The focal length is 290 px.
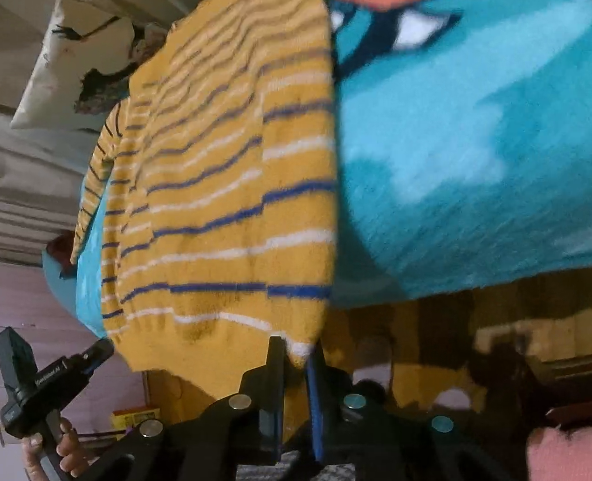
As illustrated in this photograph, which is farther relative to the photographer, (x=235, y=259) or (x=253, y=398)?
(x=235, y=259)

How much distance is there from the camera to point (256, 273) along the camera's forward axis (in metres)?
0.15

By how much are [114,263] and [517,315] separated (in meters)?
0.85

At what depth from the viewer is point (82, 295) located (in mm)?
479

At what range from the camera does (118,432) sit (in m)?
1.32

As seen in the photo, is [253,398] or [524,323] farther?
[524,323]

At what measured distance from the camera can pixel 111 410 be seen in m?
1.38

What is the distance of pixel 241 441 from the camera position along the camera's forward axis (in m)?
0.06

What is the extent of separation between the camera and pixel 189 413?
1.35 metres

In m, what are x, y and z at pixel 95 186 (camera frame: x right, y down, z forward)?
(-0.371, -0.112, 0.435)

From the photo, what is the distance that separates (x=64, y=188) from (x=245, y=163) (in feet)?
3.10

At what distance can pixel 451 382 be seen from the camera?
0.63m

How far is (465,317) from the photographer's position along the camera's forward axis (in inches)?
25.58

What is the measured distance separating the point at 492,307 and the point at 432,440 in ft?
2.44

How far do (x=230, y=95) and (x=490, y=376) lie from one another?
0.81 metres

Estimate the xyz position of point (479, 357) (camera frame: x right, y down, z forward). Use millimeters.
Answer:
(492, 294, 597)

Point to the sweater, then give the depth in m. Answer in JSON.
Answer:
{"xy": [223, 210], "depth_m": 0.175}

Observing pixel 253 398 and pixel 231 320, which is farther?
pixel 231 320

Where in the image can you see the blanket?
(503,158)
